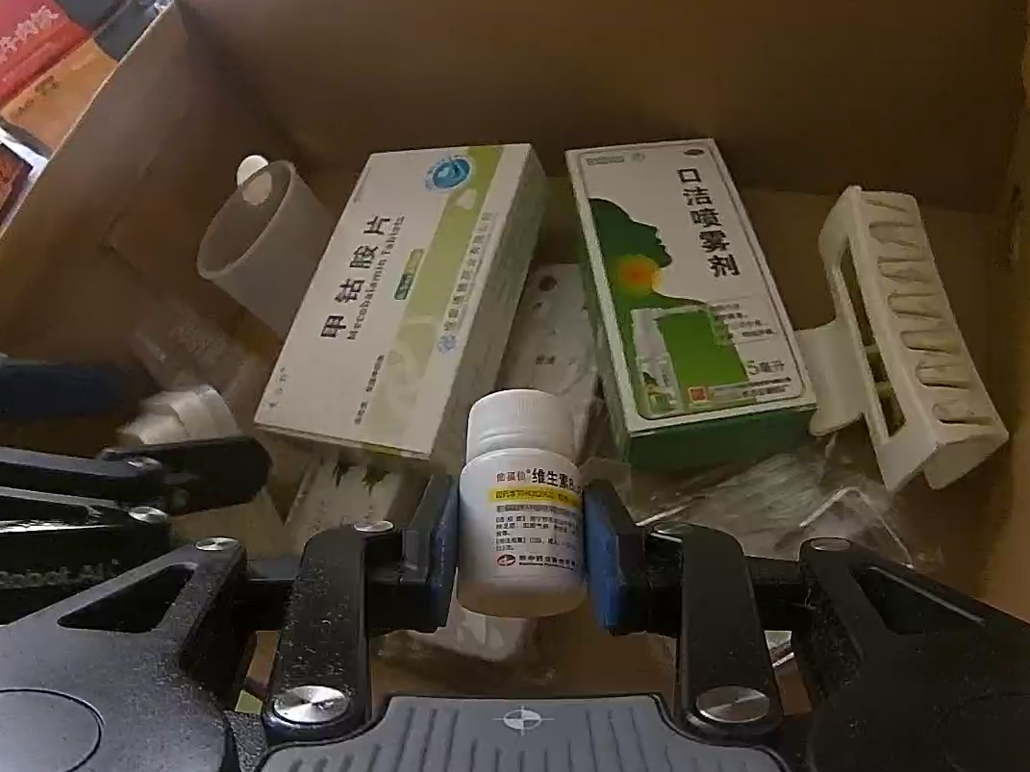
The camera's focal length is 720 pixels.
Of the cardboard box at (707, 382) and the small white pill bottle at (520, 490), which lies nearer to the camera?
a: the small white pill bottle
b: the cardboard box
=> a
For my lab report, what is the width of the small white pill bottle at (520, 490)?
a: 165 mm
b: 43 mm
c: 84 mm
d: 22 mm
=> d
Ignore everything else; how wide is the cardboard box at (707, 382)?
a: 229 mm
b: 91 mm
c: 58 mm
d: 144 mm
=> c
